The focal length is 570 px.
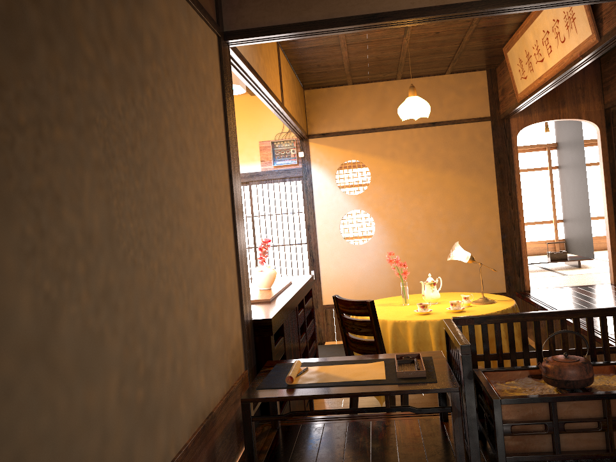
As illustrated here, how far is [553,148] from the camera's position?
10.5m

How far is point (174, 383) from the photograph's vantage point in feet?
6.25

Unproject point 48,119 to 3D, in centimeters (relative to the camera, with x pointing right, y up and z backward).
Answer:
(-58, 25, -126)

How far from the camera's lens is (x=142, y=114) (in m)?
1.80

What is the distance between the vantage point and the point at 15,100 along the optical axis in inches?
45.2

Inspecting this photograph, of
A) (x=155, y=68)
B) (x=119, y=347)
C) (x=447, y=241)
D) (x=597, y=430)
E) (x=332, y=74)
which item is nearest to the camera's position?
(x=119, y=347)

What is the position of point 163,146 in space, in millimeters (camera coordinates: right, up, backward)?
(-502, 293, -1961)

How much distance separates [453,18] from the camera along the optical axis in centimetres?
286

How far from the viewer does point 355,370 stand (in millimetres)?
2592

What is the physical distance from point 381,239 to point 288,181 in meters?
1.31

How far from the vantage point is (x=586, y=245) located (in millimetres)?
9494

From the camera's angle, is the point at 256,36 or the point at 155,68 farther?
the point at 256,36

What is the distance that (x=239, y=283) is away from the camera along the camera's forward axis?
9.41 ft

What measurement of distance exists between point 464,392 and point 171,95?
160cm

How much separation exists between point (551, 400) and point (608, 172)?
5114mm

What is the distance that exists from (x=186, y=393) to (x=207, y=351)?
28cm

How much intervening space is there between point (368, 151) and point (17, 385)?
588cm

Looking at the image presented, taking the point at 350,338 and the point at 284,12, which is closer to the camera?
the point at 284,12

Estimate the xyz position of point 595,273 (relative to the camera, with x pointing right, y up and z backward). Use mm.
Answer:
(3828, -561, -7543)

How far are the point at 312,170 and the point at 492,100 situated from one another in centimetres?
224

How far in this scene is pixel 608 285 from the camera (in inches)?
254

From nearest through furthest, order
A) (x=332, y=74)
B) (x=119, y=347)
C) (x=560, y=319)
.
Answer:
1. (x=119, y=347)
2. (x=560, y=319)
3. (x=332, y=74)

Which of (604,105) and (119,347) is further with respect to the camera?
(604,105)
